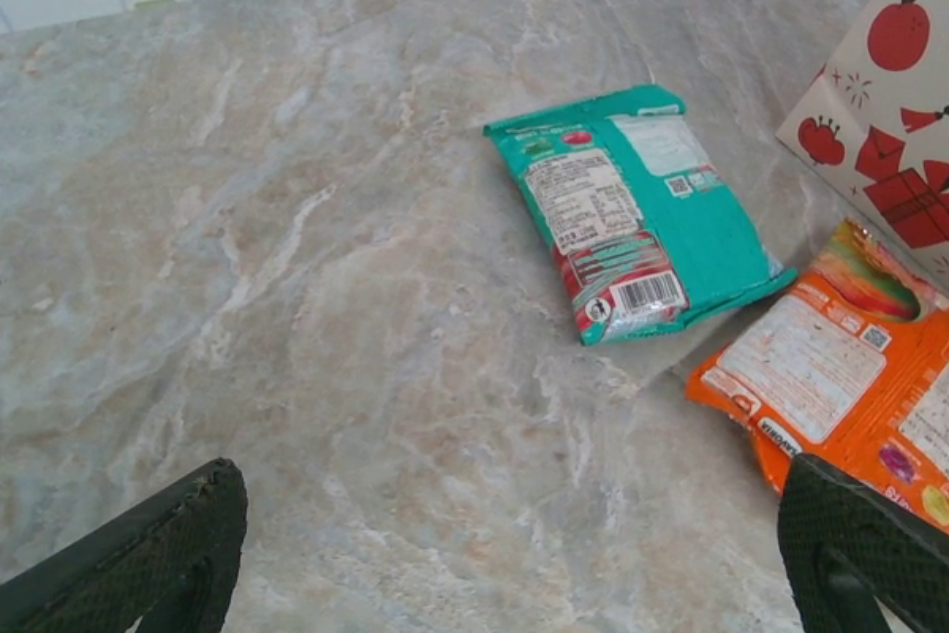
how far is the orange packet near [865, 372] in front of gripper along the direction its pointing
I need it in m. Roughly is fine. 0.17 m.
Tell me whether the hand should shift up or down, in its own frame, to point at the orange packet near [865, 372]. Down.
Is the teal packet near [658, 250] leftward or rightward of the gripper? Right.
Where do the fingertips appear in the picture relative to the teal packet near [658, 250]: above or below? Below.
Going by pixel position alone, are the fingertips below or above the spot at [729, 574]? Above.
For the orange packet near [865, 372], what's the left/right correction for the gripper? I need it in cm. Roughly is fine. Right by 17 cm.
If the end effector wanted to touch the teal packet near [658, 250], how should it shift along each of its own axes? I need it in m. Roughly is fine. Right by 0.08 m, down by 0.06 m, forward by 0.22 m.
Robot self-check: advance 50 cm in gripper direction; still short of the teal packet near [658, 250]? No.
